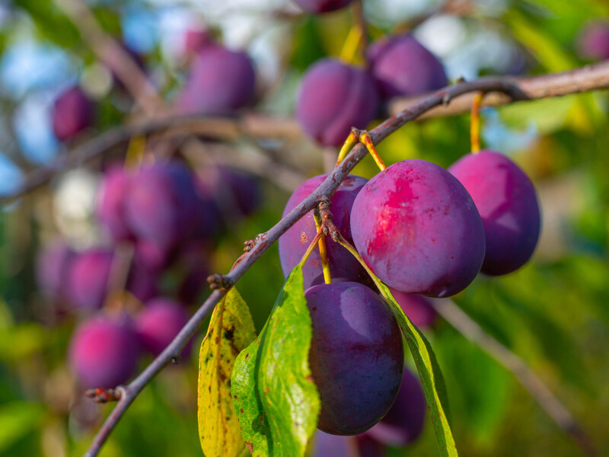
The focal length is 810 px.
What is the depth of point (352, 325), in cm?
22.7
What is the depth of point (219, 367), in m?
0.246
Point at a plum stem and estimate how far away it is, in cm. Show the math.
Location: (322, 248)
Edge pixels: (316, 208), (328, 283)
Size in pixels = sqrt((328 - 316)^2 + (283 - 208)^2) = 76 px
True size: about 2.3 cm
Depth = focal length * true size / size in pixels = 810 * 2.3 / 76 = 24.5 cm
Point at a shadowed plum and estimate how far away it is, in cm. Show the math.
Location: (353, 356)
Edge pixels: (347, 282), (359, 432)
Size in pixels = sqrt((359 - 347)^2 + (432 - 282)^2) = 150 px
True size: about 4.2 cm
Depth = focal length * true size / size in pixels = 810 * 4.2 / 150 = 22.7 cm
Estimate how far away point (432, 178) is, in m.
0.232
